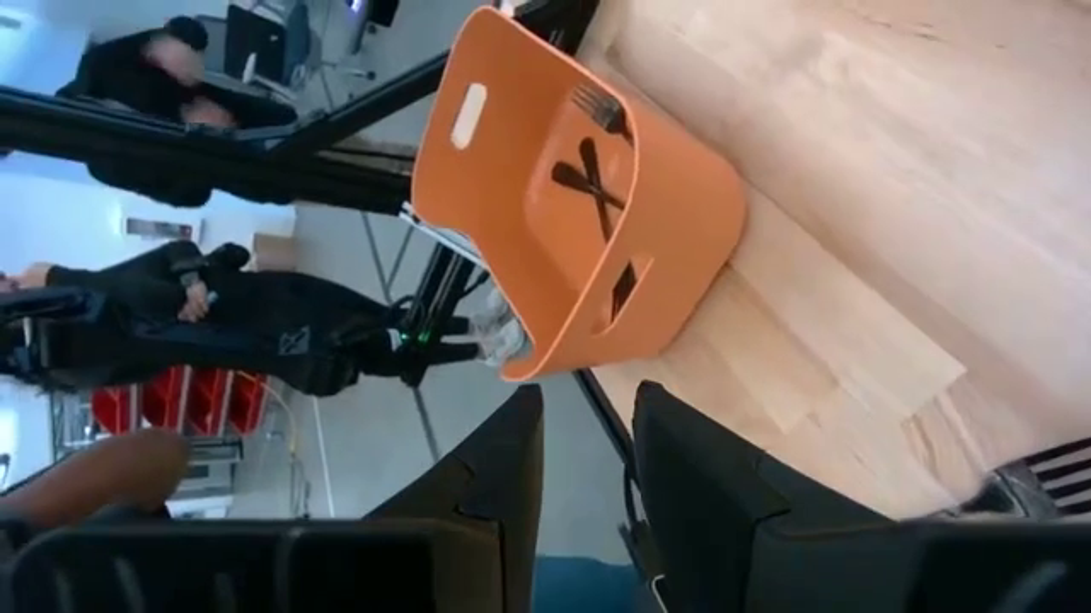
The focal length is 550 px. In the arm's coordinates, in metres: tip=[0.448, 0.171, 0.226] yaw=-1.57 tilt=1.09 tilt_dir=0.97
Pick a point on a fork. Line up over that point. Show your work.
Fork: at (597, 103)
Spot straight below the gripper: (1025, 403)
Offset right in the picture ≈ -0.260 m
Offset up in the picture ≈ 0.258 m
Picture right, in the arm's axes = (cos(yaw), sin(yaw)) = (cos(-1.57), sin(-1.57)) = (0.001, -1.000)
Picture up, in the arm's axes = (-sin(yaw), cos(yaw)) = (1.000, 0.001)
Move = offset right · picture right + offset up · picture up = -0.260 · (0.001, -1.000) + 0.258 · (1.000, 0.001) = (0.258, 0.260) m
Goal = tip + move = (0.448, 0.171) + (0.258, 0.260) = (0.706, 0.431) m
Distance to move = √(0.258² + 0.260²) = 0.366 m
Lined up to begin with (within 0.02 m)? 0.366 ≥ 0.02, so no
